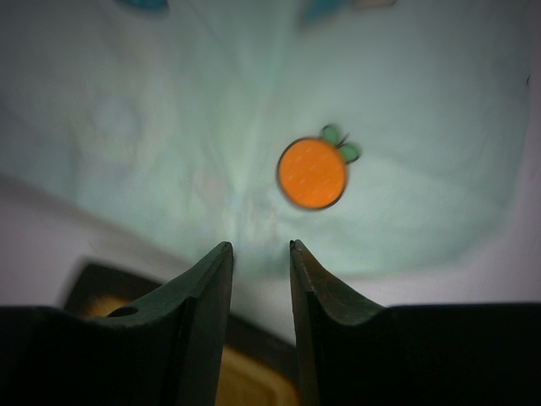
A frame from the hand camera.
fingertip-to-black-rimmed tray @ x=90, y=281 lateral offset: Left by 4 inches.
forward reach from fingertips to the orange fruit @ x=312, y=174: 3 inches.
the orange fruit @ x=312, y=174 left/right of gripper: Right.
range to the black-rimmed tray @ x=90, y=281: 8 inches.
